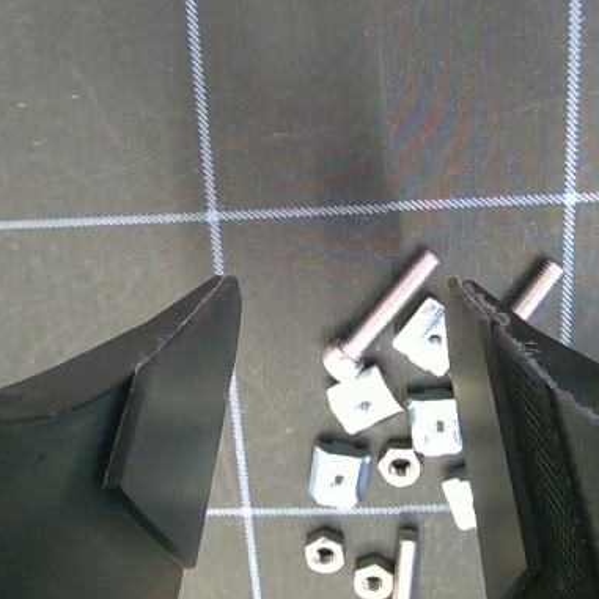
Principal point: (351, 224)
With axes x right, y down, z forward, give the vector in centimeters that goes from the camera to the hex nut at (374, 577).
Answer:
[0.8, 12.8, 22.0]
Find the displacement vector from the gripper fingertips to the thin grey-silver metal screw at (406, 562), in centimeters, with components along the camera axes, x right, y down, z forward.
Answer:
[2.2, 10.1, 6.6]
